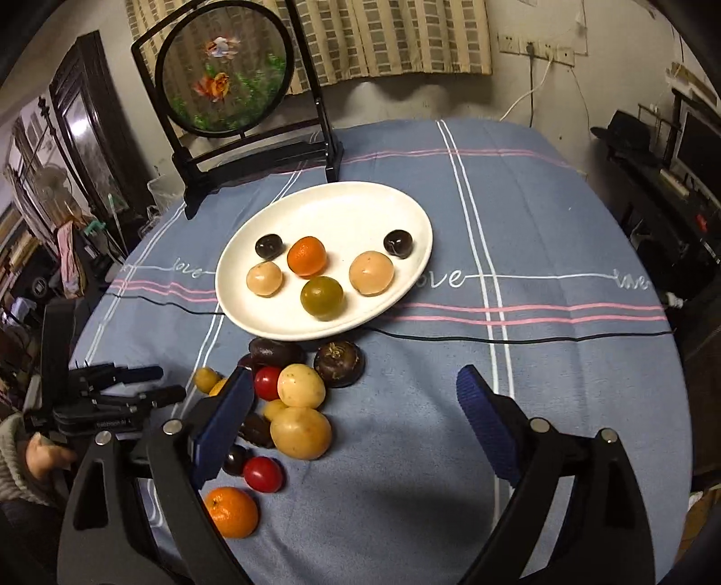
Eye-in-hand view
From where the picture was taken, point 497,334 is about 0.219 m away.
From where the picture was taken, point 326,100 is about 0.928 m away.
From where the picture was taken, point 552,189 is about 0.315 m away.
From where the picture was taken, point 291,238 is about 0.363 m away.
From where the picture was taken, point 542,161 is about 0.363 m away.
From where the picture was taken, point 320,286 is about 0.249 m away.
